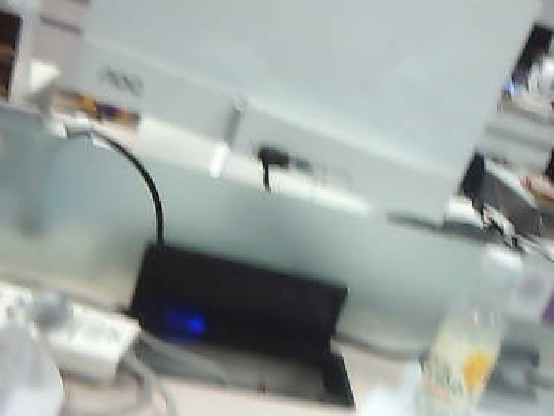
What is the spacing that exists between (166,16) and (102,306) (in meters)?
0.37

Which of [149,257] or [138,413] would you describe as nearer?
[138,413]

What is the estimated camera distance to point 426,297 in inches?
32.48

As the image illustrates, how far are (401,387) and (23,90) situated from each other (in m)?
0.64

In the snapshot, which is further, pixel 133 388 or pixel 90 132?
pixel 90 132

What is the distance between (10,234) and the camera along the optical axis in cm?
76.8

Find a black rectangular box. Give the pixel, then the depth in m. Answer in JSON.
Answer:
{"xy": [237, 308], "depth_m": 0.770}

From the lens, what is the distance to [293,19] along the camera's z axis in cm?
86.6

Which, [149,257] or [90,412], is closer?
[90,412]

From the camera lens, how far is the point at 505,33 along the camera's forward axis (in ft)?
2.77

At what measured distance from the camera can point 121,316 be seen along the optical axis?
75.1cm

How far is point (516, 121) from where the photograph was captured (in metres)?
4.12

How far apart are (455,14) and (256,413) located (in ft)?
1.71

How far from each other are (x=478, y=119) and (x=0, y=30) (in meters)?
0.61

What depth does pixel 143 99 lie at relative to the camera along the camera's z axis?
92.3 cm

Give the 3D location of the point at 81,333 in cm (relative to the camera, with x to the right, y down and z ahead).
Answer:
(-16.8, 10.9, 62.7)

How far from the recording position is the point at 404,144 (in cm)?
90.2

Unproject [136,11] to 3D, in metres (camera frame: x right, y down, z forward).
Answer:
(-0.171, -0.242, 0.890)
